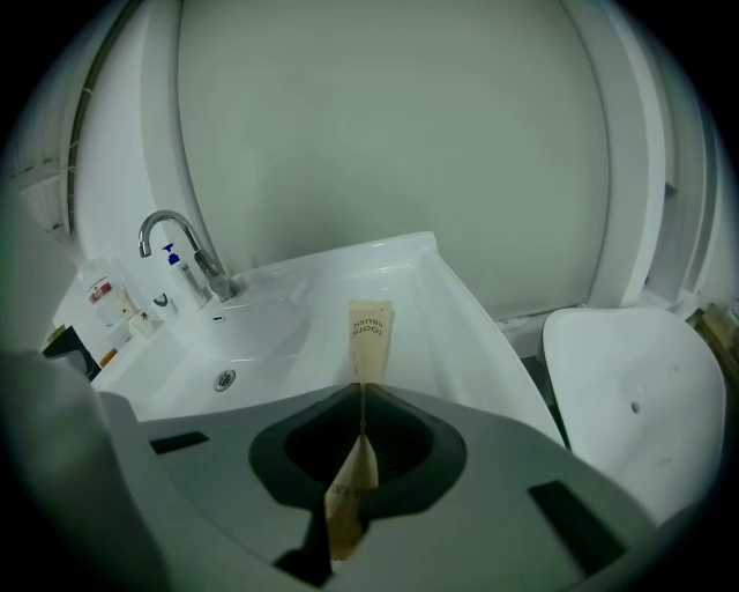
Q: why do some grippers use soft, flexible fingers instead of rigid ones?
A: Soft fingers conform to an object's shape, so they can hold delicate or irregular items without crushing them.
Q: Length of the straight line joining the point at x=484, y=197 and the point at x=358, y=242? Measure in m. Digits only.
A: 0.379
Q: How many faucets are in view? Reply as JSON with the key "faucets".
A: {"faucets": 1}
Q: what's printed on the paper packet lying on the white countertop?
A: It has the words "TOOTH BRUSH" printed on it in dark letters.
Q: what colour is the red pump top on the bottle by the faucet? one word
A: Blue
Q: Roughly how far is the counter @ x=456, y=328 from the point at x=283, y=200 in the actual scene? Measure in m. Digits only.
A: 0.541
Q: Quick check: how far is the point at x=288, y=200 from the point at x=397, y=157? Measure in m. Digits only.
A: 0.325
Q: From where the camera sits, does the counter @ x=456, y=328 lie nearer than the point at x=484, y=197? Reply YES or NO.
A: YES
